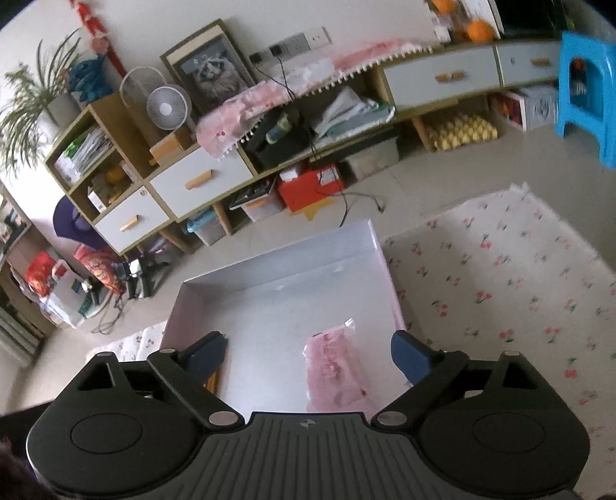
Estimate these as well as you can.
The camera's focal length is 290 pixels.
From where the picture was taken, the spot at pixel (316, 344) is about 9 inches away.
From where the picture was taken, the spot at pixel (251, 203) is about 41 inches away.
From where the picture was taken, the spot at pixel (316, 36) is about 33 inches away.
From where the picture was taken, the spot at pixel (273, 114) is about 32 inches away.
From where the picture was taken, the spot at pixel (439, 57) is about 27 inches away.
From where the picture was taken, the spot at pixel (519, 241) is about 9 inches away.
